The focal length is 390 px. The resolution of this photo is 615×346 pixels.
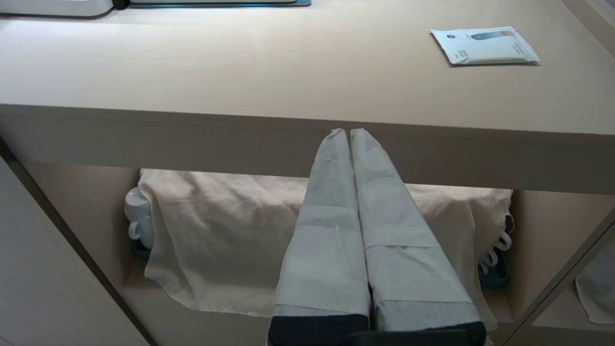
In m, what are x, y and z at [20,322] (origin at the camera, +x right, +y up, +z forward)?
(-0.692, -0.362, 0.962)

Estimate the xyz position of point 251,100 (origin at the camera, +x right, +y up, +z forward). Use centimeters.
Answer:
(-6.5, 8.4, 45.4)

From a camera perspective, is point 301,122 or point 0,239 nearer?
point 301,122

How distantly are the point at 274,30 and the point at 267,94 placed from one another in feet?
0.555

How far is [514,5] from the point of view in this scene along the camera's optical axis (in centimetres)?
64.3

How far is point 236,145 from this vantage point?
470 mm

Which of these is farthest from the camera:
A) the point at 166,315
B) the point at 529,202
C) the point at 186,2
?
the point at 166,315

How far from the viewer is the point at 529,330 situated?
31.09 inches

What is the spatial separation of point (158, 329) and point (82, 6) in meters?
0.711

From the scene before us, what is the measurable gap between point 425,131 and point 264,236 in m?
0.452

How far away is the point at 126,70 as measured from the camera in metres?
0.504

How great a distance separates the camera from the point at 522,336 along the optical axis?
2.669 ft

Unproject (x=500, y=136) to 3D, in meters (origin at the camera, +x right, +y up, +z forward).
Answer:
(0.211, 0.040, 0.422)

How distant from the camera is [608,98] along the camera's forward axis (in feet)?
1.489

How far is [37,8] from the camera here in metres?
0.609

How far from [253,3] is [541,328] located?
2.713 feet

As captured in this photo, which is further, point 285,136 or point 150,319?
point 150,319

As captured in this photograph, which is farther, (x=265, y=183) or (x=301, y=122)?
(x=265, y=183)

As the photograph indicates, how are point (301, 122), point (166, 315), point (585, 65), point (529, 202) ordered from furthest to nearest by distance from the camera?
point (166, 315)
point (529, 202)
point (585, 65)
point (301, 122)

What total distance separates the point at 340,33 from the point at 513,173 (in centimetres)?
30.6

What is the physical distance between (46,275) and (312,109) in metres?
0.654

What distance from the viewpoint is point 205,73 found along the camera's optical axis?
49.7cm

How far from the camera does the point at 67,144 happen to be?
1.650ft
